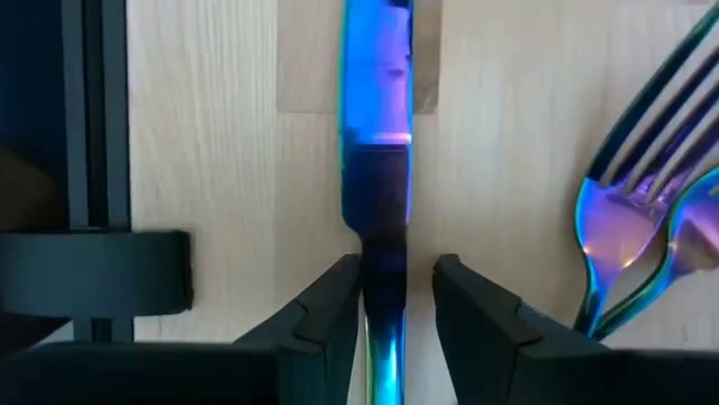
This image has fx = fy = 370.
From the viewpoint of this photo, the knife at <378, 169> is 3.6 inches away.
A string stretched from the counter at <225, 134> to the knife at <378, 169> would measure 1.6 inches.
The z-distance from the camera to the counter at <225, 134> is 3.7 inches.
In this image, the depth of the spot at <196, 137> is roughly 3.7 inches.
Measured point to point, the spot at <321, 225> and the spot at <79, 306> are 2.5 inches apart.
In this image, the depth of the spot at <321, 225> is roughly 3.8 inches.
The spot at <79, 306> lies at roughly 3.5 inches from the camera.
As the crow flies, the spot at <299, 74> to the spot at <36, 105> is 2.8 inches.
